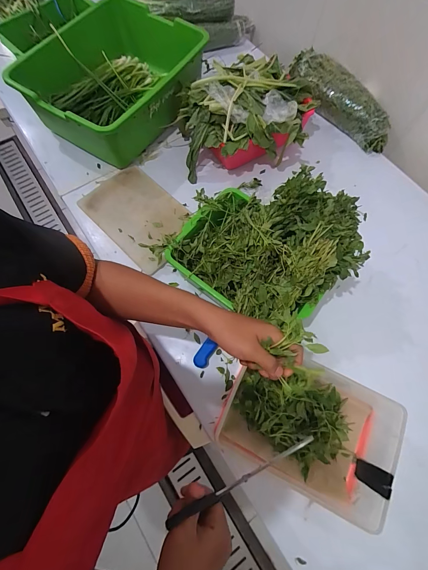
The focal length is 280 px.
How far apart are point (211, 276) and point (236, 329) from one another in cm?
21.9

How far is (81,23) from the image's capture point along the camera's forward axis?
83.6cm

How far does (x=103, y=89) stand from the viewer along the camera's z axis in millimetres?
795

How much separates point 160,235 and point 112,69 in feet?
1.848

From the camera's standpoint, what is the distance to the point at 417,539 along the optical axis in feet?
1.576

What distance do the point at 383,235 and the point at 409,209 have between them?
127 millimetres

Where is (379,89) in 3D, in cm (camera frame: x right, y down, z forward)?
(50.4, -59.5, 83.7)

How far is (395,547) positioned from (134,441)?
492mm

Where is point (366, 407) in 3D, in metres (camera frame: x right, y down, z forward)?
(0.296, 0.239, 0.536)

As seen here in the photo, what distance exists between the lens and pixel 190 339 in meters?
0.603

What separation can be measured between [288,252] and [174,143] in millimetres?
527

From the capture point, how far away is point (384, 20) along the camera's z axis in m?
0.716

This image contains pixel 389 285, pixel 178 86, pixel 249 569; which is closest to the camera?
pixel 389 285

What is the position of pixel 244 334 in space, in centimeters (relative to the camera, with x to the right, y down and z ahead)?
(3.9, 6.4, 36.0)

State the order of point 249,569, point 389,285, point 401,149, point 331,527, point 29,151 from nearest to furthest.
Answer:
1. point 331,527
2. point 389,285
3. point 401,149
4. point 249,569
5. point 29,151

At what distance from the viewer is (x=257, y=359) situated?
35.3cm

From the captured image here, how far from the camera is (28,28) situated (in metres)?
0.874

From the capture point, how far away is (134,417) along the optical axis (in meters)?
0.366

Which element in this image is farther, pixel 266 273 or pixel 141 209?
pixel 141 209

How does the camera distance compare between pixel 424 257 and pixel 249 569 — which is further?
pixel 249 569

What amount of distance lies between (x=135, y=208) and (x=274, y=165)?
40.0cm

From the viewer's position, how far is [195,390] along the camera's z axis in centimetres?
57.3

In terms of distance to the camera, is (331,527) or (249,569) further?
(249,569)
